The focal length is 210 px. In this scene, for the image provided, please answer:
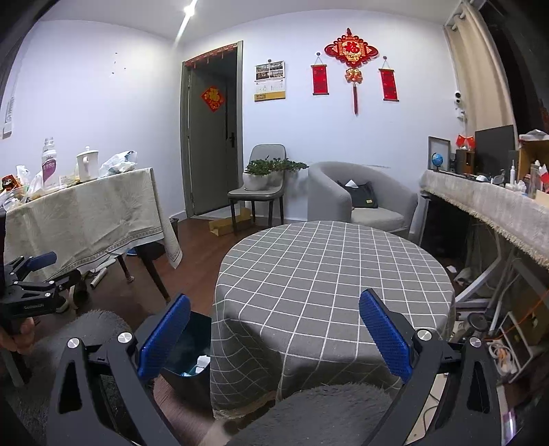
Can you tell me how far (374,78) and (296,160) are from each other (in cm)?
109.4

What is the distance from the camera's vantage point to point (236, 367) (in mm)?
311

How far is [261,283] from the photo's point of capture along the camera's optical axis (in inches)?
13.88

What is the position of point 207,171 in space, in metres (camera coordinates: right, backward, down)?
(-0.904, -2.692, -0.817)

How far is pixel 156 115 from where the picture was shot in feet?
5.967

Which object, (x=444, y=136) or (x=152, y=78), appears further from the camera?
(x=152, y=78)

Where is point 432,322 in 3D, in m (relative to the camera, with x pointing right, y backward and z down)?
(0.233, -0.223, 0.133)

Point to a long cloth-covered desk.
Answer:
(487,206)

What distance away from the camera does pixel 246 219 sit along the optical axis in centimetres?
209.4

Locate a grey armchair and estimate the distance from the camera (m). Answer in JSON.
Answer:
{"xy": [361, 195], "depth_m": 1.521}

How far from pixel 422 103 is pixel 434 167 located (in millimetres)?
588

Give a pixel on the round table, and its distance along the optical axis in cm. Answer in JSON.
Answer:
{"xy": [329, 274], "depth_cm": 37.2}

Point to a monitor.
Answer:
(494, 149)

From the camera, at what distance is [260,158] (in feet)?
6.167

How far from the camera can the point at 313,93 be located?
159.1cm

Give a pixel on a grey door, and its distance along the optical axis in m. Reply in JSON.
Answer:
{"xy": [209, 144], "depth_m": 2.593}

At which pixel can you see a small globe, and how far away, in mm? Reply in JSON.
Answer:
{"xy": [437, 159], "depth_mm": 1291}

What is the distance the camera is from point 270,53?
1.547 meters

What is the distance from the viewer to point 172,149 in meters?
2.170

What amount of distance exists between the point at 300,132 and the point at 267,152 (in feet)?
1.206

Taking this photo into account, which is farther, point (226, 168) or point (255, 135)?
point (226, 168)

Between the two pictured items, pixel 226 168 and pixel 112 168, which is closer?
pixel 112 168

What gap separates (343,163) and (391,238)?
1.268m
